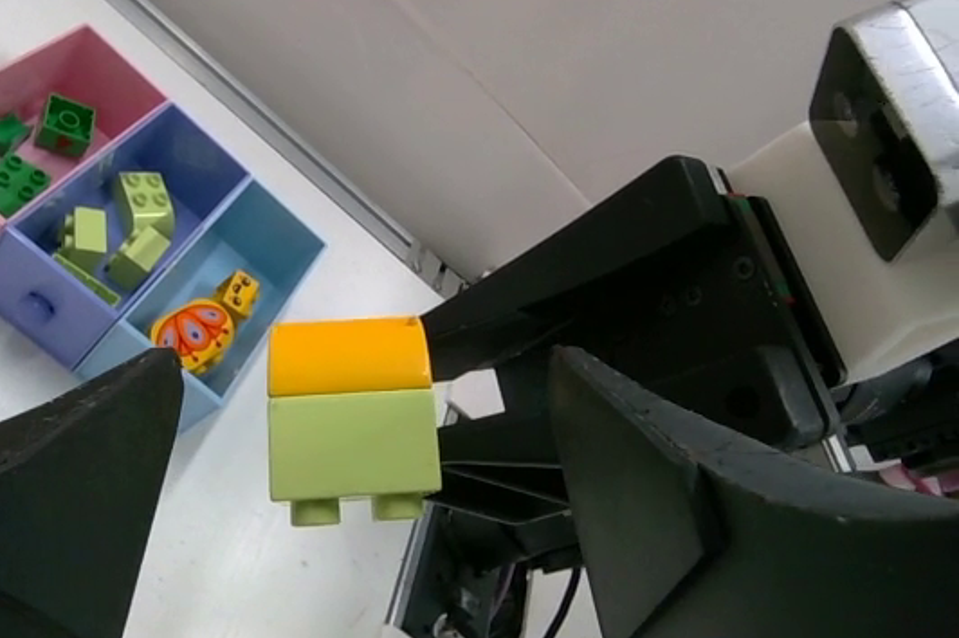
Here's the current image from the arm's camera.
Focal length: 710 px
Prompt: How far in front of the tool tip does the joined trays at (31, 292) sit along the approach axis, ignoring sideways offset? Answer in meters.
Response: around 0.162 meters

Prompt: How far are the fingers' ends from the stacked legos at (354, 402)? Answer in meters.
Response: around 0.018 meters

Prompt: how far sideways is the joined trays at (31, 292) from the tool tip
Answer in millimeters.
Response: left: 192 millimeters

